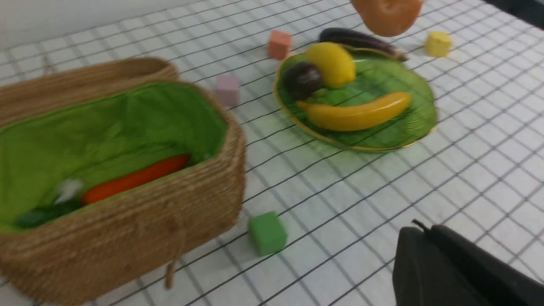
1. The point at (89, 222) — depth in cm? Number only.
31.5
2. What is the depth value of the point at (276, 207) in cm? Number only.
48.1
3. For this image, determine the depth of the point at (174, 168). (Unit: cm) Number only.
48.2
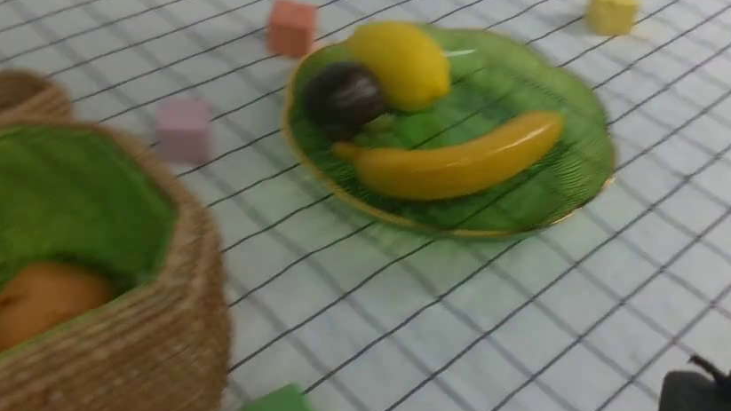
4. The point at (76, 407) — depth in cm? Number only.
35.3
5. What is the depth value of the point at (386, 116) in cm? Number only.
60.6
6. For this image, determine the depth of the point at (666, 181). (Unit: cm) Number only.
62.1
